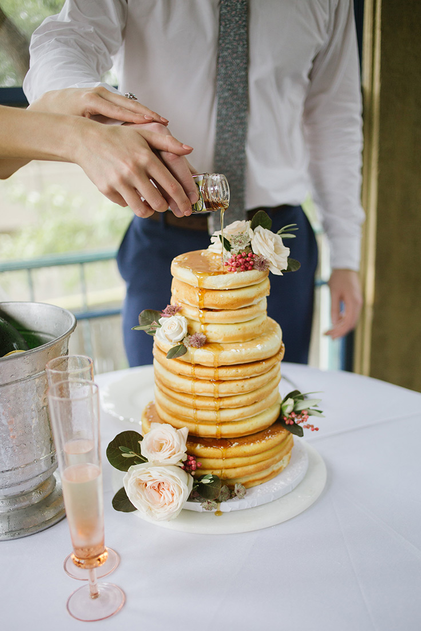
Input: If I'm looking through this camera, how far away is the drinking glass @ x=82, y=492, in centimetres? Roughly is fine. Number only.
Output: 66
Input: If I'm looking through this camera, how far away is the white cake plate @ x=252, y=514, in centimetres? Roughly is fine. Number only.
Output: 82
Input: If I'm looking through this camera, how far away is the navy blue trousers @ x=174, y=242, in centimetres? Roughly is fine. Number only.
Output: 139
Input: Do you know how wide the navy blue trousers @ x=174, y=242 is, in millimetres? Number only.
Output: 400
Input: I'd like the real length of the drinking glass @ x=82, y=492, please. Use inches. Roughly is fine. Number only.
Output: 9
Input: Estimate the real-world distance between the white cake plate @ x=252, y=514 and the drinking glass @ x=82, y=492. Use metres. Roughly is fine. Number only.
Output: 0.25
